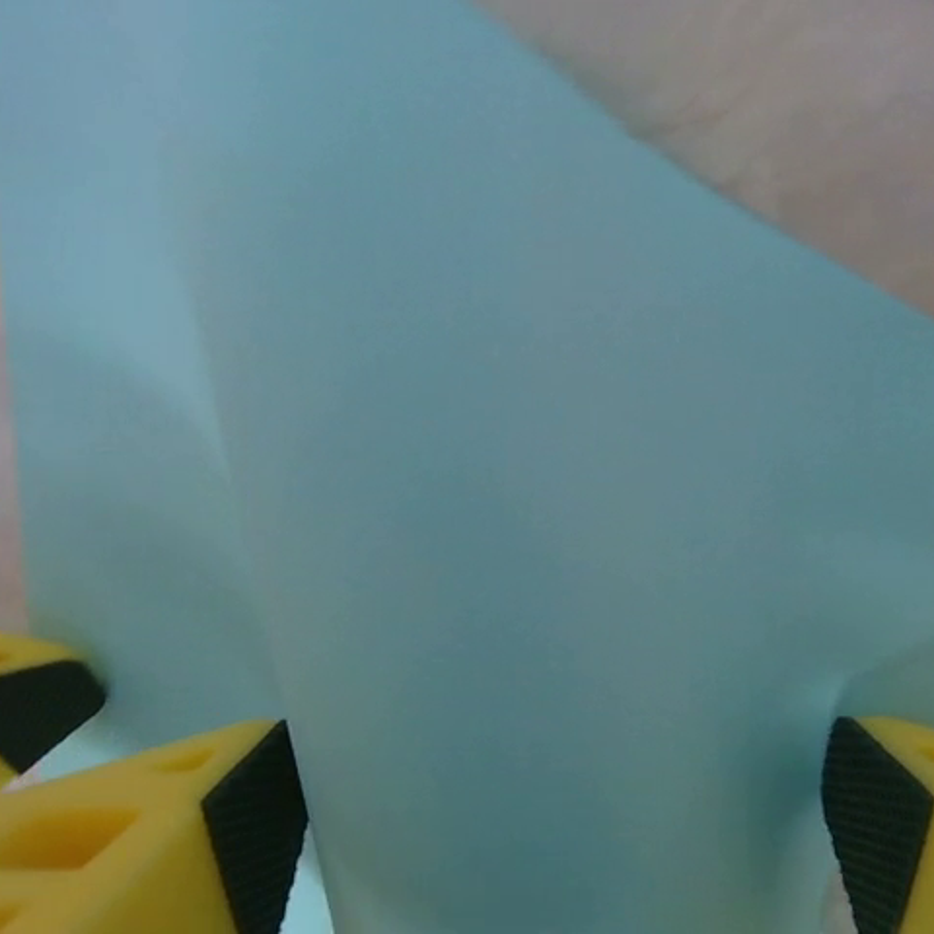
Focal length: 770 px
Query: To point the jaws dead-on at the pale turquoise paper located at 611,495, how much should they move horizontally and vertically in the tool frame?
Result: You'd move 0.6 cm right and 2.8 cm up.
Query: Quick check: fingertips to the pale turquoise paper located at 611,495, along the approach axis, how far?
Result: Something like 1.5 cm.
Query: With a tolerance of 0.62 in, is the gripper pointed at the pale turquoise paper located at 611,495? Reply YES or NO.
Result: NO
